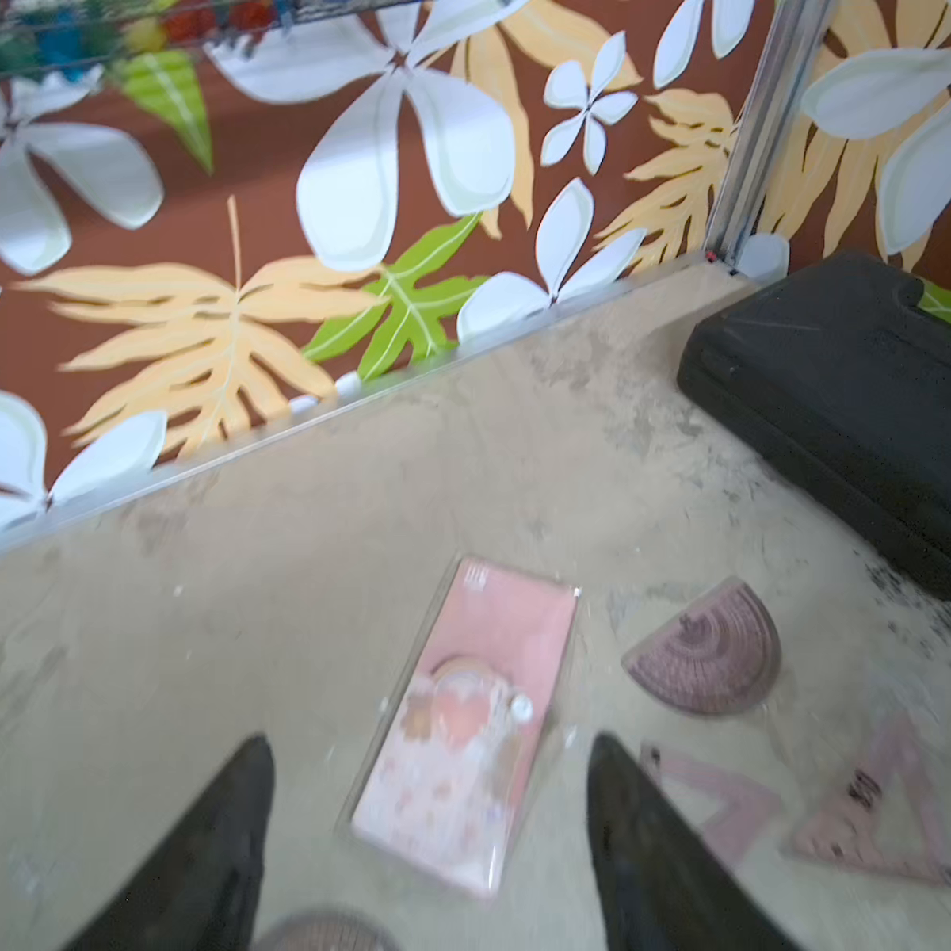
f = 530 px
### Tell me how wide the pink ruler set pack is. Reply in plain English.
The pink ruler set pack: about 8.2 centimetres.

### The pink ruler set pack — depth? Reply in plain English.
I'd estimate 28.4 centimetres.

